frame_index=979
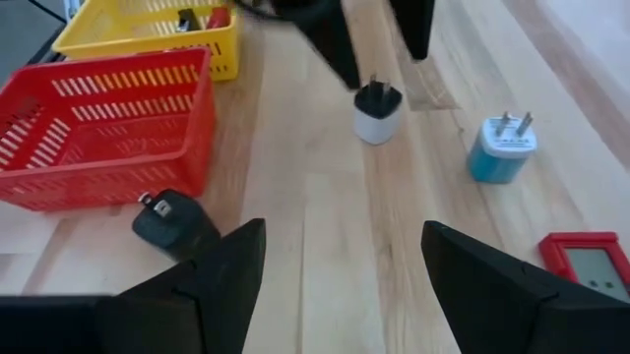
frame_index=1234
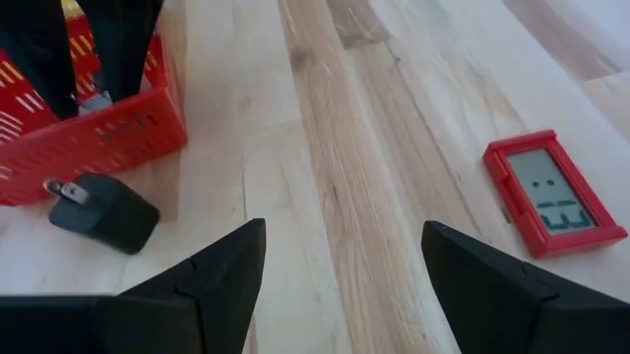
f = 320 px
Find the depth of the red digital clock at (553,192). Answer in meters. 0.156 metres
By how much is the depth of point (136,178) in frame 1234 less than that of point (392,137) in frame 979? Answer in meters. 0.036 metres
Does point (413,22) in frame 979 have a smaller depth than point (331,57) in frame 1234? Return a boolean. True
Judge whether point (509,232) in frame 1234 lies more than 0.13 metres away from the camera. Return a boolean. True
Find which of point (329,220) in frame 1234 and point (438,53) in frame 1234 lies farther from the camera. Point (438,53) in frame 1234
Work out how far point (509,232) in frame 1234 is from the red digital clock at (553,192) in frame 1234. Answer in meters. 0.029 metres
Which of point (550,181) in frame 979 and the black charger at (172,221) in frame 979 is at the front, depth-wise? The black charger at (172,221) in frame 979
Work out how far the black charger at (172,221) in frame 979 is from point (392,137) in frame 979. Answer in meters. 0.168 metres
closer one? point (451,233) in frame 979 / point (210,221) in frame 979 Point (451,233) in frame 979
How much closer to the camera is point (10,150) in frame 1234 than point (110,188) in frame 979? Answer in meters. 0.034 metres
